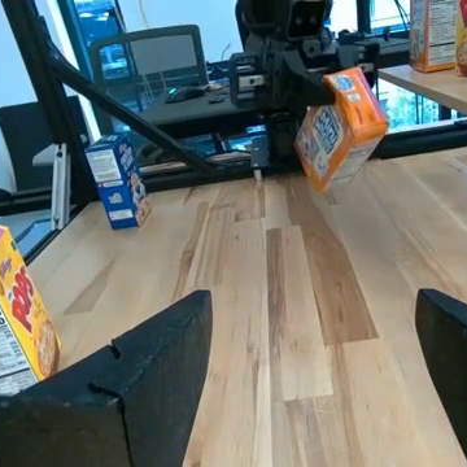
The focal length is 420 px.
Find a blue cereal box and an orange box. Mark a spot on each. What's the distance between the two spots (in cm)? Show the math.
Blue cereal box: pixel (122, 193), depth ~ 58.8 cm
Orange box: pixel (433, 26), depth ~ 53.0 cm
Gap across the image ~ 46.4 cm
Depth gap = 58.8 - 53.0 = 5.8 cm
Total distance = sqrt(gap across the image**2 + depth gap**2) = sqrt(46.4**2 + 5.8**2) = 46.8 cm
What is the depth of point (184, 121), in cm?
106.8
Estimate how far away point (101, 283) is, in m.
0.48
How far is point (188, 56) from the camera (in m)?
1.70
